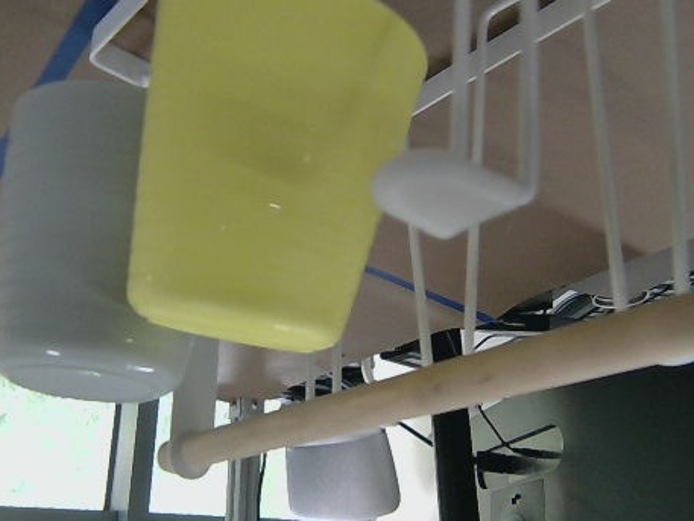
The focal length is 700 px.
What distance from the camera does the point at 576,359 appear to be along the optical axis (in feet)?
0.52

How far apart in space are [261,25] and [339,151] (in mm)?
34

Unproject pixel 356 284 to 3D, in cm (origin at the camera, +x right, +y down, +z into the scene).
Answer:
(0.2, 0.7, 18.9)

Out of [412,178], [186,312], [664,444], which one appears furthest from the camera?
[664,444]

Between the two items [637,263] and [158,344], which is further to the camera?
[637,263]

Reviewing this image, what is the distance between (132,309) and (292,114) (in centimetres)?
7.3

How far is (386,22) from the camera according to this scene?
0.17m

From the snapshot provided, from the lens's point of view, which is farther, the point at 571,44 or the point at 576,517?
the point at 576,517

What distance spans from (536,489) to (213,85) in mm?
616

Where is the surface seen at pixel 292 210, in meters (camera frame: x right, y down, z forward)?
(-0.013, -0.012, 0.167)

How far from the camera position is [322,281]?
0.569 ft

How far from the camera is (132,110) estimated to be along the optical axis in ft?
0.70

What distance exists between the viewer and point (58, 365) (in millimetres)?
197

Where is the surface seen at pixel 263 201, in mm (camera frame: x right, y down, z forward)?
(-19, -14, 165)

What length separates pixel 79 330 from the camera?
0.19 metres

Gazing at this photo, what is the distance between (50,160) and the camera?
207 mm

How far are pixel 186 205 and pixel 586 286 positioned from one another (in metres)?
0.55

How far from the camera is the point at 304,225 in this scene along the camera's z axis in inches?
6.63

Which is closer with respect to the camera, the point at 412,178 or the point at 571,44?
the point at 412,178

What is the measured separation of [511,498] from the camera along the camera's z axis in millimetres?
717

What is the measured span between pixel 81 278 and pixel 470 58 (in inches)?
7.88

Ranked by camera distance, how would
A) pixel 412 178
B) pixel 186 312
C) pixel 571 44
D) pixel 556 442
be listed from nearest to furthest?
1. pixel 412 178
2. pixel 186 312
3. pixel 571 44
4. pixel 556 442

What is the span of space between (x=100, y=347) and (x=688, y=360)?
14.7cm
